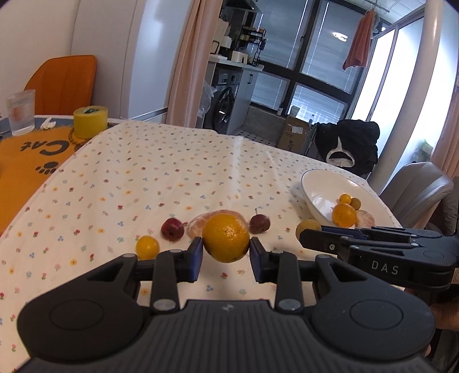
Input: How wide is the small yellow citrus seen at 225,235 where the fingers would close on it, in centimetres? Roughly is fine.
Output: 3 centimetres.
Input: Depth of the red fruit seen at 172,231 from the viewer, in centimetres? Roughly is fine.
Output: 22 centimetres.
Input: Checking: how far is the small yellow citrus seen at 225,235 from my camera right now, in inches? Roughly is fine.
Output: 6 inches.
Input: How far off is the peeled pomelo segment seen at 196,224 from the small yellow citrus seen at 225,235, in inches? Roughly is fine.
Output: 4 inches.
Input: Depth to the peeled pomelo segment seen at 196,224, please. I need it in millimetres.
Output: 232 millimetres.
